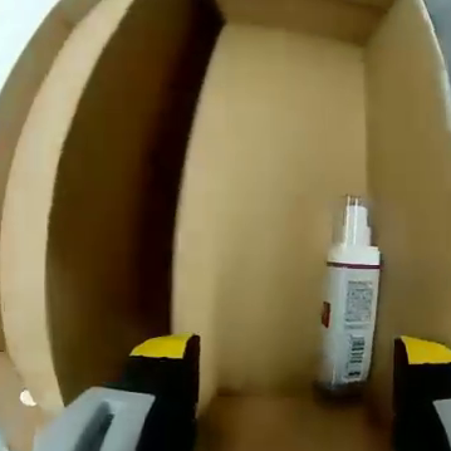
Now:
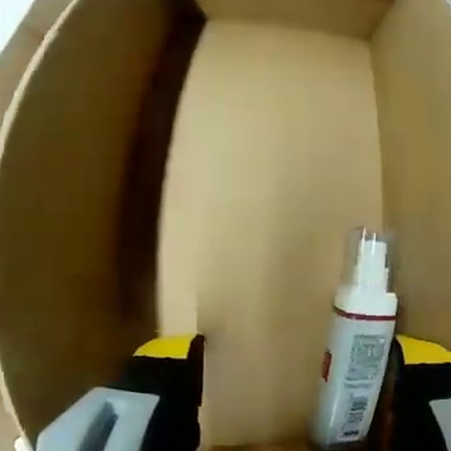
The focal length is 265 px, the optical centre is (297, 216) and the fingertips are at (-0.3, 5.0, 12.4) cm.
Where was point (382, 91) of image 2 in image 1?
[371, 89]
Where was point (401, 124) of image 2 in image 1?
[384, 117]
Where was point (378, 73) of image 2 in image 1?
[369, 75]
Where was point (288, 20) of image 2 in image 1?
[294, 27]
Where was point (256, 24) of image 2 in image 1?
[267, 29]
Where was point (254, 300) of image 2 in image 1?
[262, 265]
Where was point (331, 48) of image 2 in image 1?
[330, 52]
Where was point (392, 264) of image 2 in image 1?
[373, 226]
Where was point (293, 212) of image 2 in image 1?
[292, 187]
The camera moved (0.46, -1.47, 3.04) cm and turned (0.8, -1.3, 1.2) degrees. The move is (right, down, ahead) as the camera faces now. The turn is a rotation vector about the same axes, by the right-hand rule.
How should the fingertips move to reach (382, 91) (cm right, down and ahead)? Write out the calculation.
Same point in image 1: (371, 89)
Lens distortion: too large to triangulate
Estimated depth ≈ 15.1 cm
Right of the camera ≈ 5.5 cm
Down from the camera ≈ -8.1 cm
From the fingertips = (right, down, depth) - fingertips = (5.5, -8.1, 15.1) - (-0.3, 5.0, 12.4) = (5.8, -13.1, 2.7) cm
Between the fingers? no
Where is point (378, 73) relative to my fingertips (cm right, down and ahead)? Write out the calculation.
Same point in image 1: (369, 75)
Lens distortion: too large to triangulate
Estimated depth ≈ 15.6 cm
Right of the camera ≈ 5.5 cm
Down from the camera ≈ -9.8 cm
From the fingertips = (right, down, depth) - fingertips = (5.5, -9.8, 15.6) - (-0.3, 5.0, 12.4) = (5.8, -14.8, 3.2) cm
Between the fingers? no
